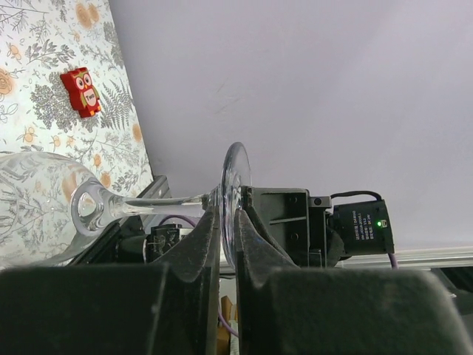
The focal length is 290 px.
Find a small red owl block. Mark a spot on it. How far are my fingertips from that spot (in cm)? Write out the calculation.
Where the fingertips would meet: at (228, 215), depth ≈ 14.9 cm
Small red owl block: at (84, 96), depth ≈ 44.4 cm
Ahead = object depth − fingertip depth = 44.4 − 14.9 = 29.5 cm
Right of the fingertips ≈ -22.4 cm
Down from the fingertips ≈ -14.7 cm
Straight-line distance = √(ahead² + right² + down²) = √(29.5² + (-22.4)² + (-14.7)²) = 39.9 cm
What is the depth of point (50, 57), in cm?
40.6
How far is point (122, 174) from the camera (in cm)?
56.6
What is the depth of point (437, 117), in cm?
61.1
